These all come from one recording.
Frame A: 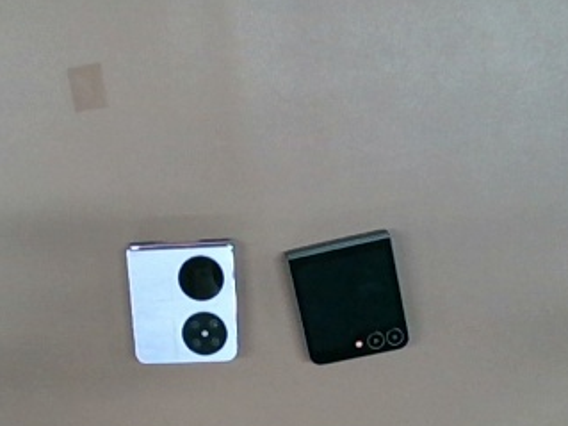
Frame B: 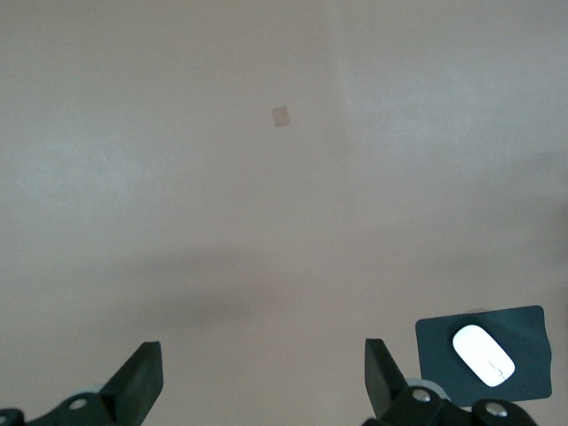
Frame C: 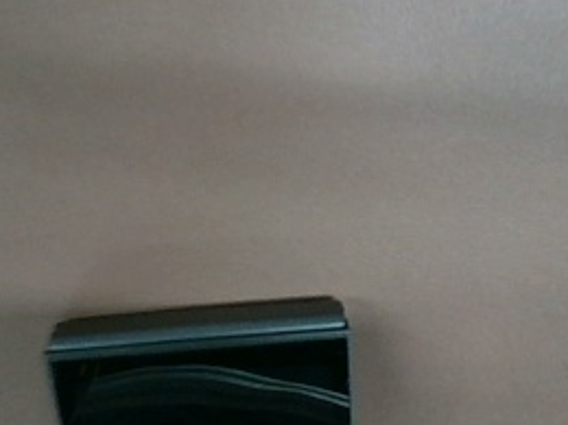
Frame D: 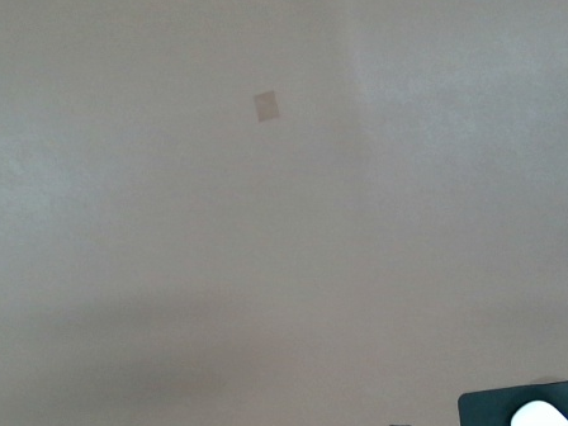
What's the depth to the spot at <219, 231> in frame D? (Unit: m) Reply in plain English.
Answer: Relative to the camera, the spot at <219, 231> in frame D sits at a depth of 0.56 m.
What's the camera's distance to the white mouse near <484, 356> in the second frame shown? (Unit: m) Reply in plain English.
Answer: The camera is separated from the white mouse near <484, 356> in the second frame shown by 0.54 m.
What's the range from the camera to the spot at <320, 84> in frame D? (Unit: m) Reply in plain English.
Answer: Relative to the camera, the spot at <320, 84> in frame D sits at a depth of 0.55 m.
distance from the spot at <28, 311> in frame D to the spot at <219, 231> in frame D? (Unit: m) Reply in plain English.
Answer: The Euclidean distance from the spot at <28, 311> in frame D to the spot at <219, 231> in frame D measures 0.25 m.
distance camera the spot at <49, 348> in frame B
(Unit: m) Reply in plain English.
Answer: The distance between the lens and the spot at <49, 348> in frame B is 0.59 m.
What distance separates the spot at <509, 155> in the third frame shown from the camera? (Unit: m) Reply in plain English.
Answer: From where the picture was taken, the spot at <509, 155> in the third frame shown is about 0.20 m away.
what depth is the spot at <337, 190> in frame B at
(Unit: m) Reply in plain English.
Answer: The distance from the camera to the spot at <337, 190> in frame B is 0.54 m.
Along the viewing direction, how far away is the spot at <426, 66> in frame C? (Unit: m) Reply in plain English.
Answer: Seen from the camera, the spot at <426, 66> in frame C lies at a depth of 0.20 m.
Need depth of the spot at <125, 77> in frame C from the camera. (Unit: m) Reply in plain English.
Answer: The distance between the lens and the spot at <125, 77> in frame C is 0.19 m.
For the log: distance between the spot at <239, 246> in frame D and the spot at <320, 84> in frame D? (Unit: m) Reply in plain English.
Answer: The distance separating the spot at <239, 246> in frame D and the spot at <320, 84> in frame D is roughly 0.20 m.
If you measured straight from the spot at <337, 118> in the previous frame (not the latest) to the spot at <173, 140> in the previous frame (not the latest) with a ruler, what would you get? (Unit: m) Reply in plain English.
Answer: Measured point to point, the spot at <337, 118> in the previous frame (not the latest) and the spot at <173, 140> in the previous frame (not the latest) are 0.04 m apart.
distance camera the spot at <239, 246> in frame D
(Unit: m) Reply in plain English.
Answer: Seen from the camera, the spot at <239, 246> in frame D lies at a depth of 0.56 m.
